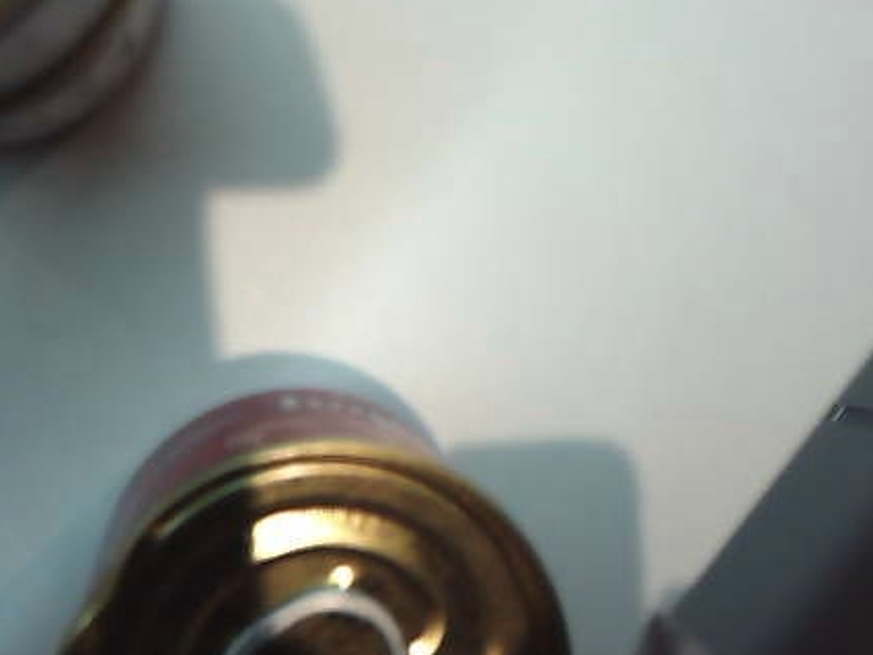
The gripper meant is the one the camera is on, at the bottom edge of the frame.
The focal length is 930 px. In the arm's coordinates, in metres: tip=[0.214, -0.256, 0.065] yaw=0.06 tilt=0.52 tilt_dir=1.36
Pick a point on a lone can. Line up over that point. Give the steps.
Lone can: pixel (315, 612)
Going straight down, the gripper lands at: (281, 644)
Error right in the picture ≈ 0.004 m
Error up in the picture ≈ 0.003 m
Picture right, in the arm's axes = (cos(yaw), sin(yaw)) = (cos(0.06), sin(0.06)) = (0.998, 0.060)
Picture up, in the arm's axes = (-sin(yaw), cos(yaw)) = (-0.060, 0.998)
Move = error right × picture right + error up × picture up = 0.004 × (0.998, 0.060) + 0.003 × (-0.060, 0.998) = (0.004, 0.003) m
Goal = tip + move = (0.214, -0.256) + (0.004, 0.003) = (0.218, -0.253) m
Length of the move = √(0.004² + 0.003²) = 0.005 m
Lined up before the move (within 0.02 m)? 0.005 < 0.02, so yes
